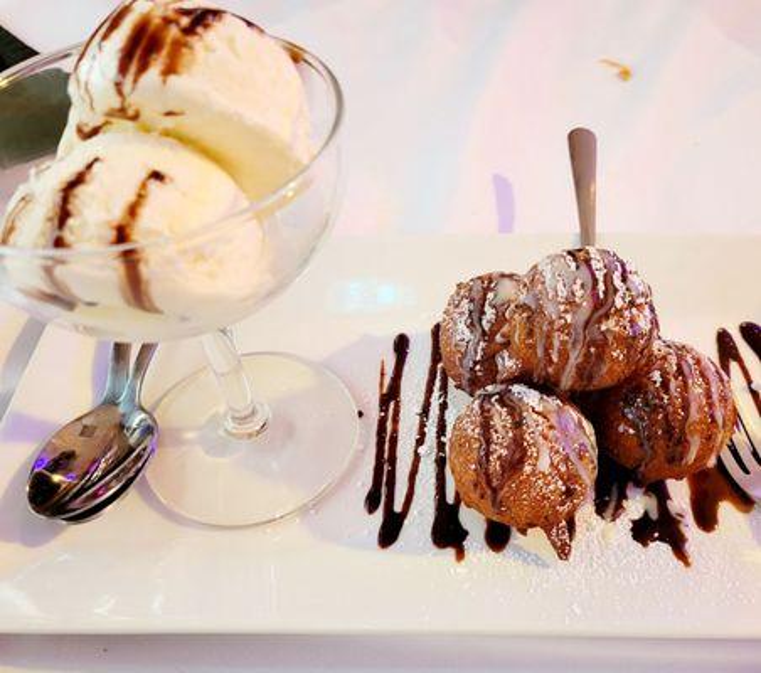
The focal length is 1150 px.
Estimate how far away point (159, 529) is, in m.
0.335
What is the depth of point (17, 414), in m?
0.365
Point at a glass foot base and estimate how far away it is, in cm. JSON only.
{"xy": [261, 458], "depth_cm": 36.2}
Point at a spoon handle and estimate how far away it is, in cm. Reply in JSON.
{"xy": [585, 180], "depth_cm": 42.5}
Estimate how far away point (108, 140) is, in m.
0.288
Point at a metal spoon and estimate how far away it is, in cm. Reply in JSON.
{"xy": [95, 443], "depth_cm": 35.2}
